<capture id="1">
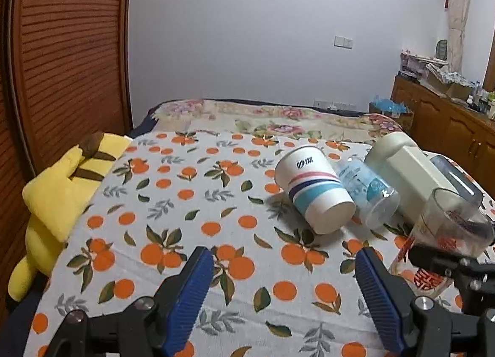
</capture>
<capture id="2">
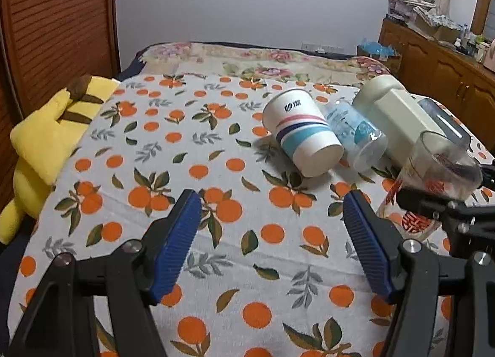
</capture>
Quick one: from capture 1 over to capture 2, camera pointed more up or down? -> Down.
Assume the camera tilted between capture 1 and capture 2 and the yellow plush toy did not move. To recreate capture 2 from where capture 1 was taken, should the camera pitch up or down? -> Down.
